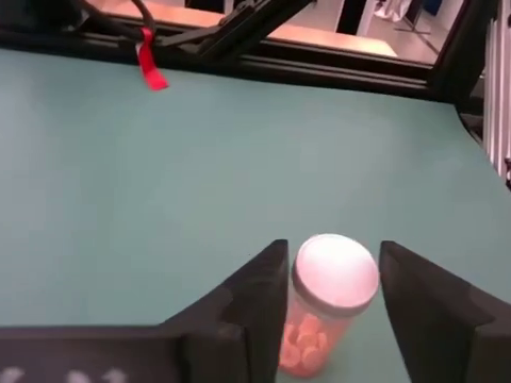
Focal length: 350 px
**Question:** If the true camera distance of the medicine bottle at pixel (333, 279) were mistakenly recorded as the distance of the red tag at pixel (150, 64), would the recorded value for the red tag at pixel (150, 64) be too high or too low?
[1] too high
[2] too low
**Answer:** [2] too low

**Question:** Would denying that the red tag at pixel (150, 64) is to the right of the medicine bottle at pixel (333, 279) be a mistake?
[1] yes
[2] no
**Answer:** [2] no

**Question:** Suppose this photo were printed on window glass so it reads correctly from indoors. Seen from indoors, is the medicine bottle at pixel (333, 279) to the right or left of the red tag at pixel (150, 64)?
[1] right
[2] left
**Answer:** [1] right

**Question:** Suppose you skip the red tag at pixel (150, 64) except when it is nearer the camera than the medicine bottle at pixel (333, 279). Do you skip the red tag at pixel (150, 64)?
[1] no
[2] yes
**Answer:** [2] yes

